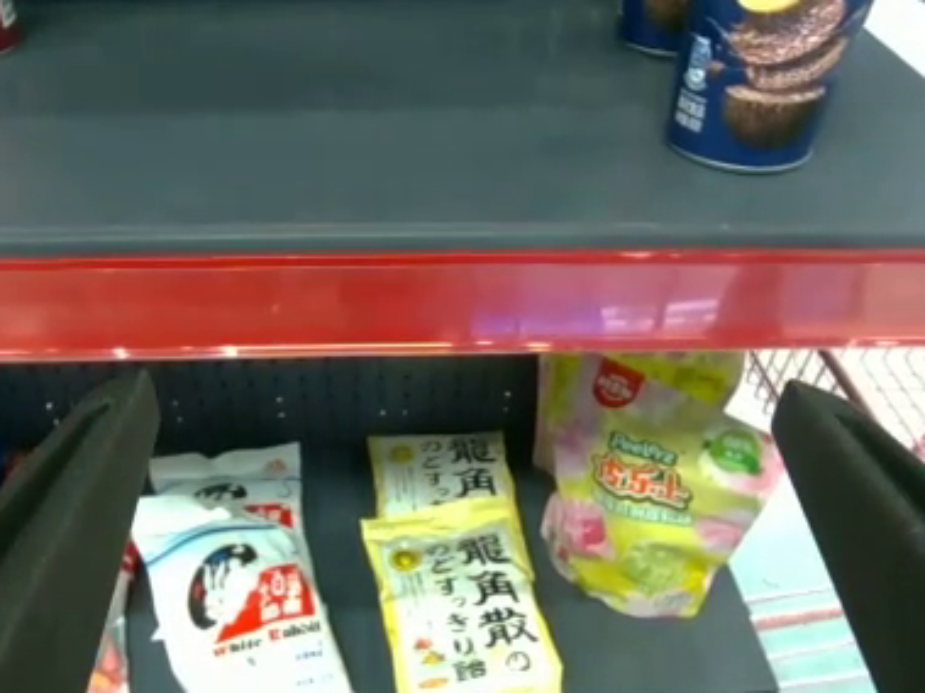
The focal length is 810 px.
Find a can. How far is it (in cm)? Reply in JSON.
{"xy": [772, 32], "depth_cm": 31.4}
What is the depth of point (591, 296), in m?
0.31
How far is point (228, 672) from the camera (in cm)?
56.7
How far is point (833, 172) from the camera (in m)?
0.35
